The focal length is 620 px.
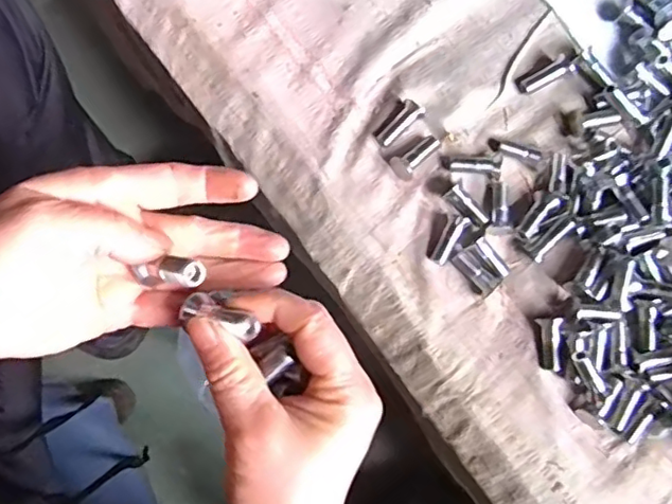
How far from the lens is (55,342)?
0.897ft

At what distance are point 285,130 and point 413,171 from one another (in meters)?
0.093

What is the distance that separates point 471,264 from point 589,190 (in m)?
0.098

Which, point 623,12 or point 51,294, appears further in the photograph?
point 623,12

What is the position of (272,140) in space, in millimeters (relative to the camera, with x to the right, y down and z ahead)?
(-44, -78, 431)

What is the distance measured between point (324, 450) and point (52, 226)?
0.140 m

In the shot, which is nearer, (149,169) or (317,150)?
(149,169)

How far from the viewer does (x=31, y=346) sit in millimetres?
269

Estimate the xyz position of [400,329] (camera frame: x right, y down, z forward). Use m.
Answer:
(0.044, 0.053, 0.422)

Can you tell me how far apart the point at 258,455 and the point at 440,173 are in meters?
0.257

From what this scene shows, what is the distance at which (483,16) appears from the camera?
46.4 centimetres

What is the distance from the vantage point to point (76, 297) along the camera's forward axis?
0.266 m

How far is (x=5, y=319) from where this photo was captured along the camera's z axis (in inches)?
10.03

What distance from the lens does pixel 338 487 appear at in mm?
264

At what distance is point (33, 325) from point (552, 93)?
37.1 centimetres

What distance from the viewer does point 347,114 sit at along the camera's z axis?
436 mm

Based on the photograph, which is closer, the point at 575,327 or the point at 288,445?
the point at 288,445

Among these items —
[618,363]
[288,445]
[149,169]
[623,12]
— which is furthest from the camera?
[623,12]

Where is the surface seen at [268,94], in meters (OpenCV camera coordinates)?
(-0.047, -0.110, 0.432)

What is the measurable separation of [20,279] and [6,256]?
1.1 cm

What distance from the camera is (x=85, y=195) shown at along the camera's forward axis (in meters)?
0.264

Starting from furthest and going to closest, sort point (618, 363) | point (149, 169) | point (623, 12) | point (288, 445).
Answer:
point (623, 12)
point (618, 363)
point (149, 169)
point (288, 445)

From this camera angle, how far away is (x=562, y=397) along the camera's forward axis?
0.416 m
